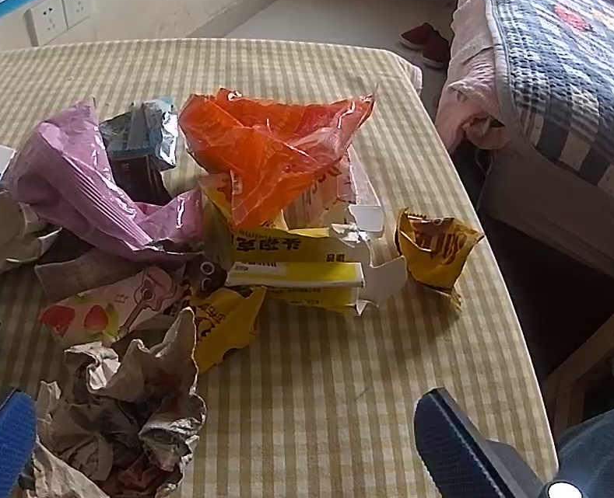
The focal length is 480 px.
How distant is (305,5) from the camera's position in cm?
175.1

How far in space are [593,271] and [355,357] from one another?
0.419 m

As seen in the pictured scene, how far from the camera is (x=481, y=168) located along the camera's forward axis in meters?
0.488

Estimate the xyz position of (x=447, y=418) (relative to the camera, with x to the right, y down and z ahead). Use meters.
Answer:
(0.031, 0.036, 0.096)

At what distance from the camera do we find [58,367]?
8.30 inches

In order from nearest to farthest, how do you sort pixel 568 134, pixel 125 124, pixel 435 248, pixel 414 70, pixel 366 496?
pixel 366 496, pixel 435 248, pixel 125 124, pixel 568 134, pixel 414 70

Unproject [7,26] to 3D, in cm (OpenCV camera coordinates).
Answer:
(-50.7, -40.3, 65.2)

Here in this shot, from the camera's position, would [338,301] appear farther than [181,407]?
Yes

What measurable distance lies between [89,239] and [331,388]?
0.136 m

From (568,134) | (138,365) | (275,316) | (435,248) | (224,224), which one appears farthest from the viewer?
(568,134)

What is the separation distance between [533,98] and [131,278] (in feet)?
1.244

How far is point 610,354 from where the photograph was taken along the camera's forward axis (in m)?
0.457

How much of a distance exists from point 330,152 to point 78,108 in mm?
146

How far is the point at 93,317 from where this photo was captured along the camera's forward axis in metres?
0.197

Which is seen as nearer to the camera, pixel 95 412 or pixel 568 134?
pixel 95 412

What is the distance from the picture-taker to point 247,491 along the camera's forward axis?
0.189m

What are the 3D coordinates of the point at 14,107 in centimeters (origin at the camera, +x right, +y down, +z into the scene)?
(-25.1, -12.8, 34.9)

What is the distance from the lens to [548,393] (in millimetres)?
566

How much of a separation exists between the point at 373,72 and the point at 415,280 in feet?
0.861

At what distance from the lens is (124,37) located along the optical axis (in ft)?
3.262

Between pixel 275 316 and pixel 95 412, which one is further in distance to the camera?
pixel 275 316

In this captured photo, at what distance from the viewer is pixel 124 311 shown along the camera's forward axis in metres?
0.201

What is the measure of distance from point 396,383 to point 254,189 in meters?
0.120
